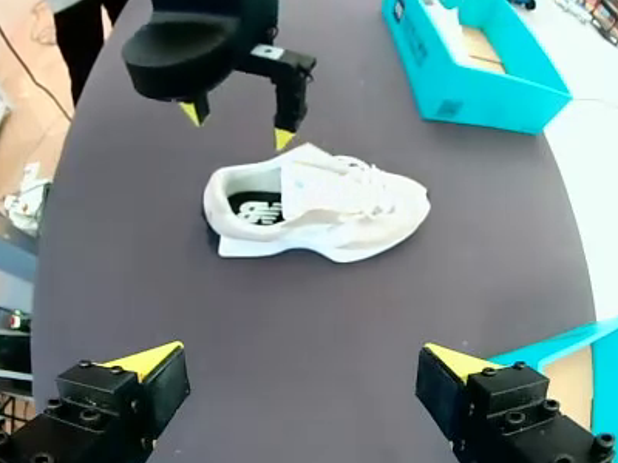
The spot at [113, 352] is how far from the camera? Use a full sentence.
The spot at [113, 352] sits 35.4 cm from the camera.
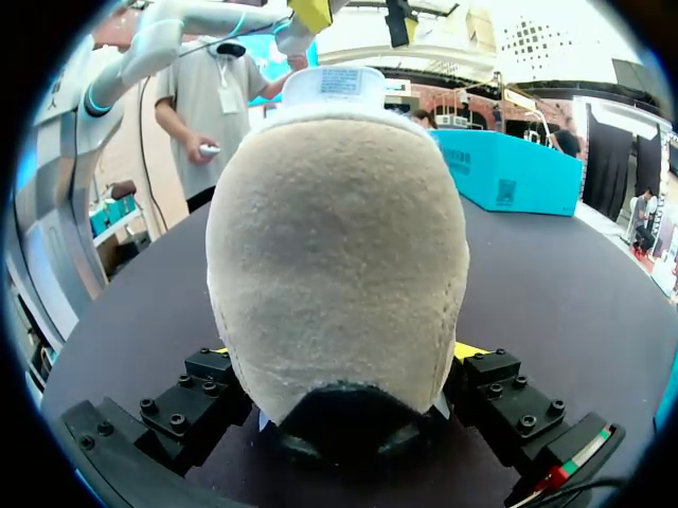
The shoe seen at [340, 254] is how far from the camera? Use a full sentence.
The shoe seen at [340, 254] sits 4.6 cm from the camera.
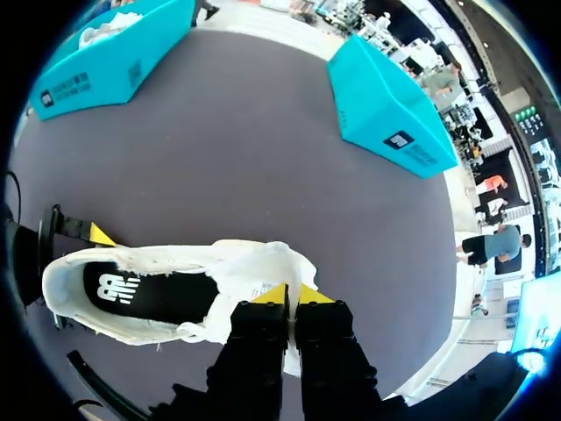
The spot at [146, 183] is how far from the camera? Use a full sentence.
The spot at [146, 183] sits 17.7 cm from the camera.
